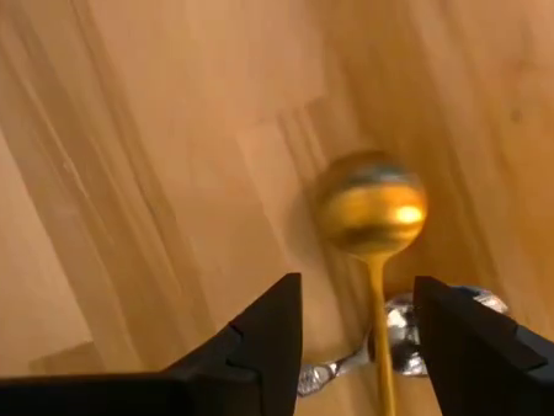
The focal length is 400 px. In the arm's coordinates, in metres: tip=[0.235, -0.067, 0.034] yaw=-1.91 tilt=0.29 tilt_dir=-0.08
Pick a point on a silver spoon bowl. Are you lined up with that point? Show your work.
Silver spoon bowl: pixel (404, 332)
Spot straight below the gripper: (366, 264)
Gap right in the image ≈ 0.014 m
Gap up in the image ≈ -0.028 m
Image right, in the arm's axes = (cos(yaw), sin(yaw)) = (cos(-1.91), sin(-1.91)) = (-0.333, -0.943)
Image up, in the arm's axes = (-sin(yaw), cos(yaw)) = (0.943, -0.333)
Move = gap right · image right + gap up · image up = 0.014 · (-0.333, -0.943) + (-0.028) · (0.943, -0.333) = (-0.031, -0.004) m
Target = tip + move = (0.235, -0.067) + (-0.031, -0.004) = (0.204, -0.071) m
Distance to move = √((-0.031)² + (-0.004)²) = 0.031 m
Lined up (within 0.02 m)? 0.031 ≥ 0.02, so no
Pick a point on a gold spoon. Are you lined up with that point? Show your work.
Gold spoon: pixel (369, 212)
Spot straight below the gripper: (366, 264)
Gap right in the image ≈ 0.000 m
Gap up in the image ≈ 0.020 m
Image right, in the arm's axes = (cos(yaw), sin(yaw)) = (cos(-1.91), sin(-1.91)) = (-0.333, -0.943)
Image up, in the arm's axes = (-sin(yaw), cos(yaw)) = (0.943, -0.333)
Move = gap right · image right + gap up · image up = 0.000 · (-0.333, -0.943) + 0.020 · (0.943, -0.333) = (0.019, -0.007) m
Target = tip + move = (0.235, -0.067) + (0.019, -0.007) = (0.254, -0.074) m
Distance to move = √(0.019² + (-0.007)²) = 0.02025 m
Lined up (within 0.02 m)? 0.02025 ≥ 0.02, so no
